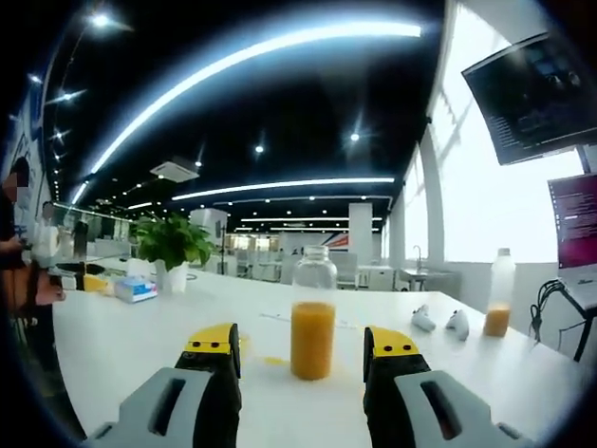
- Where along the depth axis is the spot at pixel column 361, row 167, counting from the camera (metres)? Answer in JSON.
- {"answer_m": 3.82}
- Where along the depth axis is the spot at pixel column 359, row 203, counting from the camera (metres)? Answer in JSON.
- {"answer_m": 5.24}
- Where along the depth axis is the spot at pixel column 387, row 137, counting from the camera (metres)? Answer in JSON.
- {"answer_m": 2.83}
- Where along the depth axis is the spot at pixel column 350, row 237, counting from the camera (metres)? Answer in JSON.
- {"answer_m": 5.06}
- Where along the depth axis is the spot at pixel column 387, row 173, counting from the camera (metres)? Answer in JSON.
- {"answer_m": 3.90}
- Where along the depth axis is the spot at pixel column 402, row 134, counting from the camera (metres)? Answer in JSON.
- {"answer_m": 2.67}
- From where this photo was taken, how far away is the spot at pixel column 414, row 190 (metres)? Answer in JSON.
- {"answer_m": 3.13}
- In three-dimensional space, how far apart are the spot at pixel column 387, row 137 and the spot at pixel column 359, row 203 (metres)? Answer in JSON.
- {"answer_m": 2.58}
